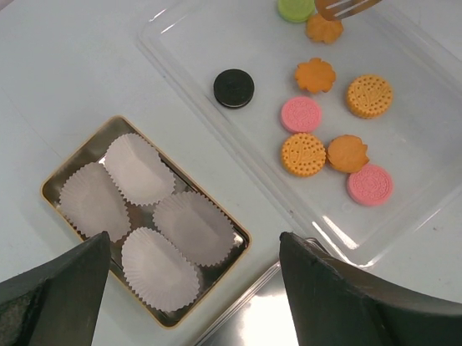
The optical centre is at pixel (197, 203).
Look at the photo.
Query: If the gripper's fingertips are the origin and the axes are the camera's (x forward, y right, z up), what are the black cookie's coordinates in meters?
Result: (0.222, 0.044, 0.149)
